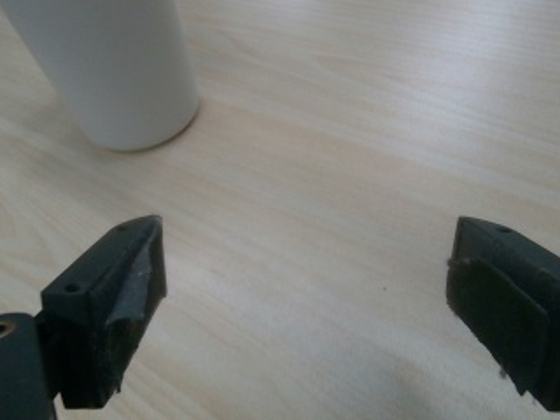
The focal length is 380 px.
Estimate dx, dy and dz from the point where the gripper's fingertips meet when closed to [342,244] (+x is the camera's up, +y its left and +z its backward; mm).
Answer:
(-8, -21, -52)

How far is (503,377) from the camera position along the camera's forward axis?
0.128 m

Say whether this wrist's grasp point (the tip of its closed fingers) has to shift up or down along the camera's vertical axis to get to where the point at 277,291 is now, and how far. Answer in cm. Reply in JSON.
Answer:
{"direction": "down", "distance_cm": 2.6}

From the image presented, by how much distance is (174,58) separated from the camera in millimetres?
189

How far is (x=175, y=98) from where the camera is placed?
0.201 metres

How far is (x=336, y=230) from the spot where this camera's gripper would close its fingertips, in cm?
6.0

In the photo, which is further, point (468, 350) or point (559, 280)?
point (468, 350)

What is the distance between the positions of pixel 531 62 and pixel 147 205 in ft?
0.800

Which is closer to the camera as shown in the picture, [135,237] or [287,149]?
[135,237]

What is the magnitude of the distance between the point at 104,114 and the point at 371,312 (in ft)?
0.531

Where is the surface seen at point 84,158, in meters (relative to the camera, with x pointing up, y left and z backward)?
(0.029, 0.110, -0.211)

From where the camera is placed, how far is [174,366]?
137mm

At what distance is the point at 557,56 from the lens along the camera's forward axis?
24.0 centimetres

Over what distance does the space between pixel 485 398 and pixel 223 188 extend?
0.136 meters

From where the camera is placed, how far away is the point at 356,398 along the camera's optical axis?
0.415 feet

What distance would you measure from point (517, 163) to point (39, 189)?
0.801 feet

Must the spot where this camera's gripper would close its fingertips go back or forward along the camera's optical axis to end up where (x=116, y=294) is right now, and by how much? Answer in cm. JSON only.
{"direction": "back", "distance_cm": 4.1}

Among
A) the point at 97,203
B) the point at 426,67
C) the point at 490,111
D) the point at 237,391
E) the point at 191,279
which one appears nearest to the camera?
the point at 237,391

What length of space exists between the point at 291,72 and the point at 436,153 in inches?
4.29

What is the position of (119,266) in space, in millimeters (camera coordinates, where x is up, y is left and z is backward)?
(-11, 31, -73)

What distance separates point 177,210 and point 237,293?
55 mm

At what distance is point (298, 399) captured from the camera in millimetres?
127

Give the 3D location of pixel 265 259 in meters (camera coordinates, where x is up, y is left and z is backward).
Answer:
(-0.021, 0.006, -0.162)

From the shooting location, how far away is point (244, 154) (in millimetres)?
204

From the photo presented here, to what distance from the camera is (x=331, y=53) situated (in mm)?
260

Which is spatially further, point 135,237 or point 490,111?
point 490,111

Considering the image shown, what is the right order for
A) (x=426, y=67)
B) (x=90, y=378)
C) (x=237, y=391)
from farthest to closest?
(x=426, y=67)
(x=237, y=391)
(x=90, y=378)
